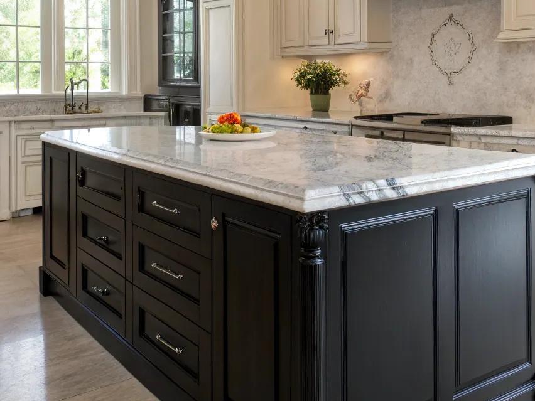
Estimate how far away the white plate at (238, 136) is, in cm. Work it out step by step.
Endpoints: (202, 137), (275, 135)
Physical size ≈ 31.6 cm
Size in pixels = √((275 − 202)² + (137 − 135)²) = 73 px
Focal length ≈ 640 px
Depth = focal length × physical size ÷ size in pixels = 640 × 31.6 ÷ 73 = 277.0 cm
